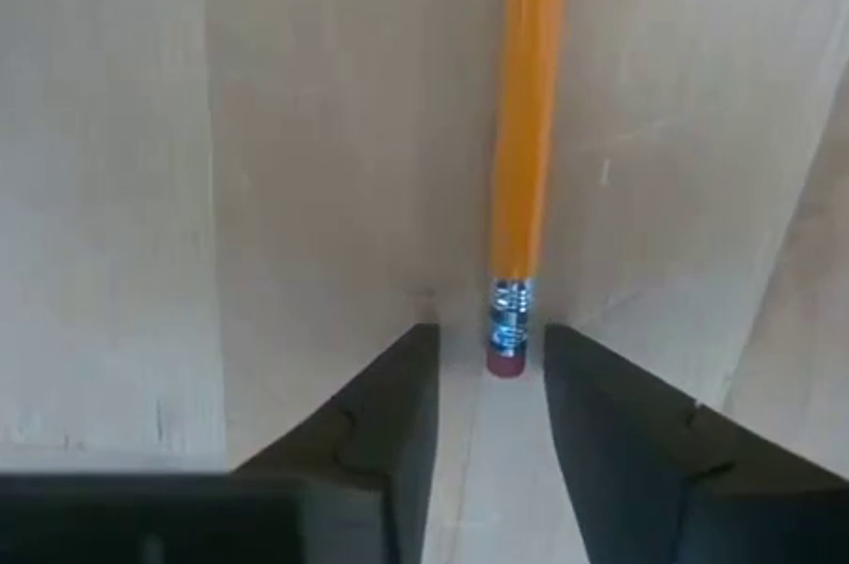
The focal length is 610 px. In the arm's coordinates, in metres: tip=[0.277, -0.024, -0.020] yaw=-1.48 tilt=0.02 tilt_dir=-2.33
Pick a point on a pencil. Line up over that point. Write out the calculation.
Pencil: pixel (522, 138)
Going straight down, the gripper lands at: (492, 371)
Offset right in the image ≈ 0.002 m
Offset up in the image ≈ 0.043 m
Image right, in the arm's axes = (cos(yaw), sin(yaw)) = (cos(-1.48), sin(-1.48)) = (0.091, -0.996)
Image up, in the arm's axes = (-sin(yaw), cos(yaw)) = (0.996, 0.091)
Move = offset right × image right + offset up × image up = 0.002 × (0.091, -0.996) + 0.043 × (0.996, 0.091) = (0.043, 0.002) m
New position = tip + move = (0.277, -0.024) + (0.043, 0.002) = (0.320, -0.022) m
Length of the move = √(0.043² + 0.002²) = 0.043 m
Lined up before the move (within 0.02 m)? 0.043 ≥ 0.02, so no
